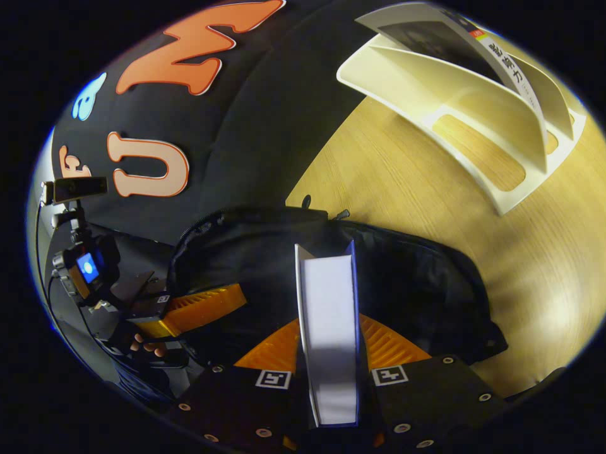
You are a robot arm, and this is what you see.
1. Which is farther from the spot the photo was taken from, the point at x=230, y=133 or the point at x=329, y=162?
point at x=329, y=162
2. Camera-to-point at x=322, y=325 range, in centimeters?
10.2
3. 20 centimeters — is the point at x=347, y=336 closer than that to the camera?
Yes.
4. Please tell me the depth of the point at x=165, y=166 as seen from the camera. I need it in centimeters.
47.8
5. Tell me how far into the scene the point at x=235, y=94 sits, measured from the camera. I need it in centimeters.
35.6
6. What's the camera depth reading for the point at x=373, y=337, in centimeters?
9.7
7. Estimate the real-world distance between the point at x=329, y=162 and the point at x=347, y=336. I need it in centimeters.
52.0
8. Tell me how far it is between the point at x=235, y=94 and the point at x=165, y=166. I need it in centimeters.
31.3
